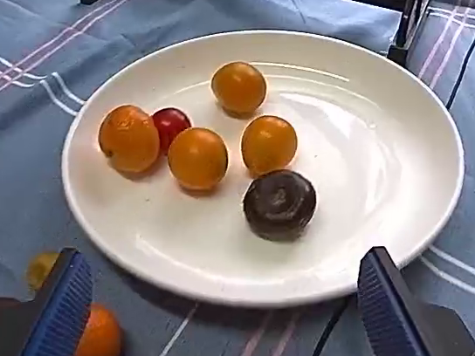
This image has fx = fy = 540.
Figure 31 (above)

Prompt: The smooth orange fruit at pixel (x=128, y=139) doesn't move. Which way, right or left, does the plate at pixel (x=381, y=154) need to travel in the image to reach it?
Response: left

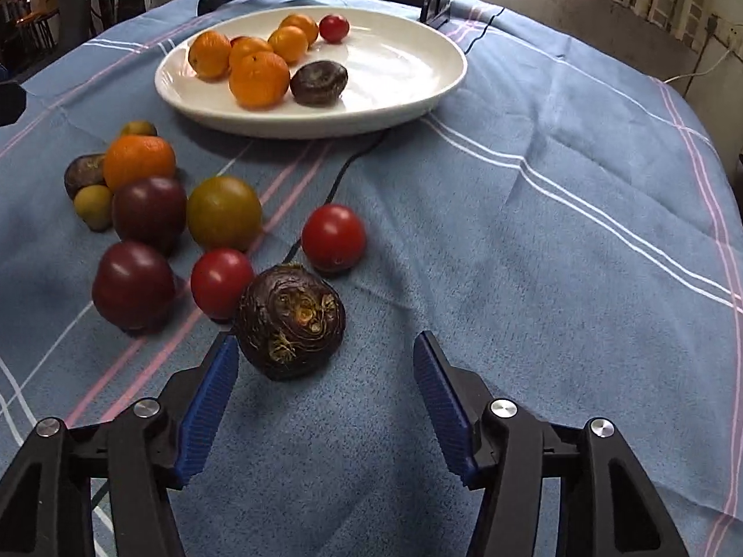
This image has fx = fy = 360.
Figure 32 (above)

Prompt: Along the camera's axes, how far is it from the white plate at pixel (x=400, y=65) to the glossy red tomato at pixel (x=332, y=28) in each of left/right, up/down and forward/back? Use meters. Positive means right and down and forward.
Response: -0.06, -0.06, 0.02

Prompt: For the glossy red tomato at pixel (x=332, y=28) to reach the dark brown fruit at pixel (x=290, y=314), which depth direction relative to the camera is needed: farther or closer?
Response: closer

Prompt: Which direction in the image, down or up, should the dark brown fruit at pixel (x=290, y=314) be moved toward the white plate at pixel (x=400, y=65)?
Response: up

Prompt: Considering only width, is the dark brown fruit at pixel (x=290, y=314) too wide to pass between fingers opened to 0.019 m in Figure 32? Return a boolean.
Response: True

